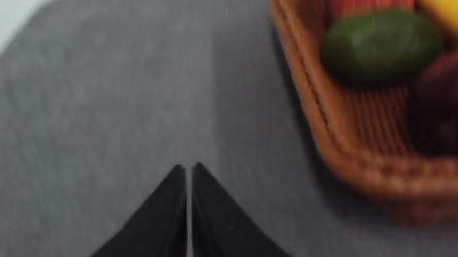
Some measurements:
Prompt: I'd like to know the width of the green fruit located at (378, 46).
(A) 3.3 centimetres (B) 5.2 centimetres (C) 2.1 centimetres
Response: B

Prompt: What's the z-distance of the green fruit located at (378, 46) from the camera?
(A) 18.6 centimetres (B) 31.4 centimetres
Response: B

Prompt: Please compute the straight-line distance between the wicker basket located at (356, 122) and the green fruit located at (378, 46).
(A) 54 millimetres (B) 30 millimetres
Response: A

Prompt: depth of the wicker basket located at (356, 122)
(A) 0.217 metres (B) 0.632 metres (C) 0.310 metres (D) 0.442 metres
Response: C

